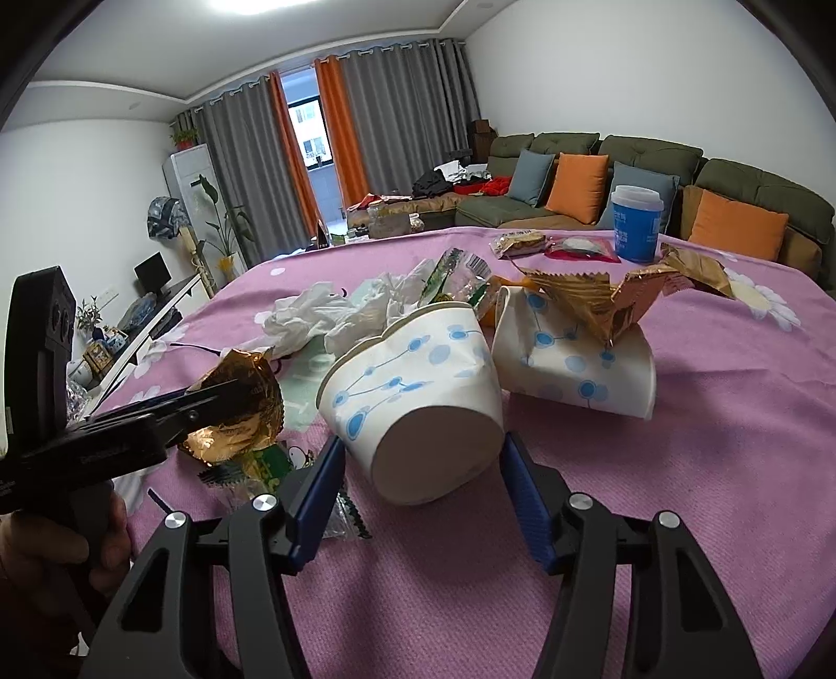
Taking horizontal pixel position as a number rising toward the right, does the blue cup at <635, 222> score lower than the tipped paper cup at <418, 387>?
no
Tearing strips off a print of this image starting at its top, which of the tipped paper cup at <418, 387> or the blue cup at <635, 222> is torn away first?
the blue cup
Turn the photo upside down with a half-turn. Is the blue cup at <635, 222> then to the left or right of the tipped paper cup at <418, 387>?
left
